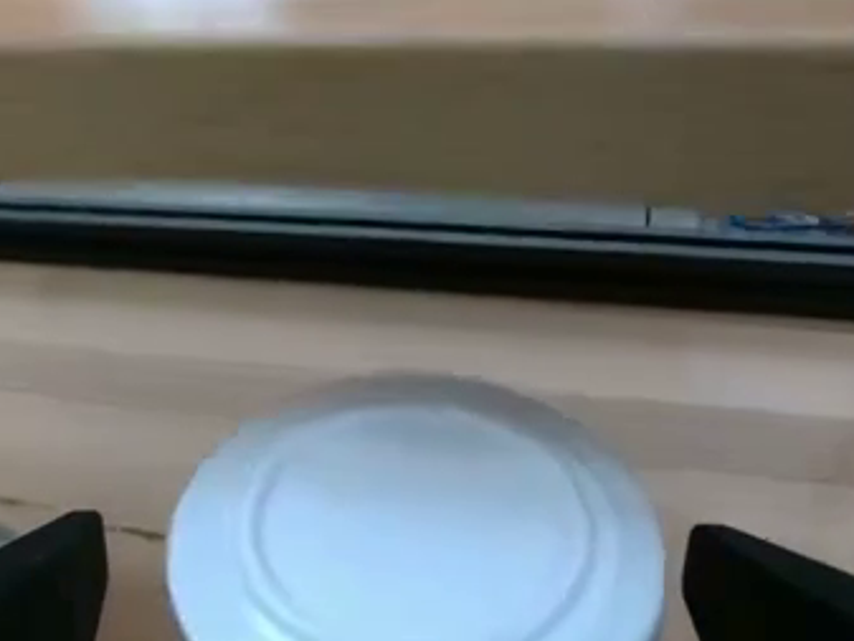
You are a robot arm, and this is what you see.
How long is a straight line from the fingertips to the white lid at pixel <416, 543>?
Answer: 3.6cm.
